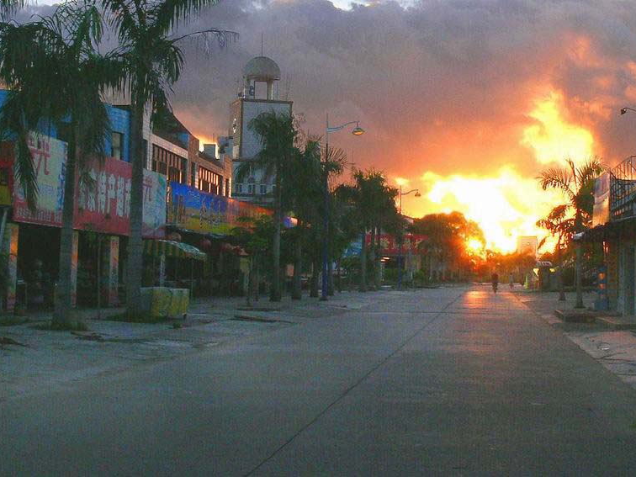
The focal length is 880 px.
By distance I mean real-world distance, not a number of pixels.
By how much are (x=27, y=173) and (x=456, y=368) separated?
9638 millimetres

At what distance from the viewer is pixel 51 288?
29233 mm

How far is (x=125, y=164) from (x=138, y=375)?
21.1 m

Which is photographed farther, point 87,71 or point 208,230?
point 208,230

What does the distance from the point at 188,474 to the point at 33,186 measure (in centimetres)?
1281

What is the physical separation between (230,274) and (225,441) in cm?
4162

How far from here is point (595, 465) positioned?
7.77 metres

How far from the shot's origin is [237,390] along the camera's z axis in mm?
12211

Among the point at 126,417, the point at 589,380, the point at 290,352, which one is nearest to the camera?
the point at 126,417

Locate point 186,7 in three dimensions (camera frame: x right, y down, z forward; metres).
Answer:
(-3.47, -6.09, 23.13)

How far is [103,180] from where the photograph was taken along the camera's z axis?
104 ft

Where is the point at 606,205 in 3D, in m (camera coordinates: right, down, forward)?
(10.23, -1.16, 31.55)

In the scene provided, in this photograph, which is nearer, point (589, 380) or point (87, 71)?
point (589, 380)

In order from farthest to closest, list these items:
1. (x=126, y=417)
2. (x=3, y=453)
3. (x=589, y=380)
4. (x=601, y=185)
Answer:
(x=601, y=185)
(x=589, y=380)
(x=126, y=417)
(x=3, y=453)

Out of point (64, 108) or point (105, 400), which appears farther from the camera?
point (64, 108)

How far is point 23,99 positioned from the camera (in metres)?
18.2

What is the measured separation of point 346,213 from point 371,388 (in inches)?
1690

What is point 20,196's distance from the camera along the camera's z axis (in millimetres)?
25348

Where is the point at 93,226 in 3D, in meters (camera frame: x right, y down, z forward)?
(-7.90, -0.41, 30.88)

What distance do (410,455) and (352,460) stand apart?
58cm

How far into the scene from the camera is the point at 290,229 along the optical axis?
4648cm

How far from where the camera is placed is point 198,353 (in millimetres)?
18211

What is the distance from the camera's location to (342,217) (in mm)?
53833
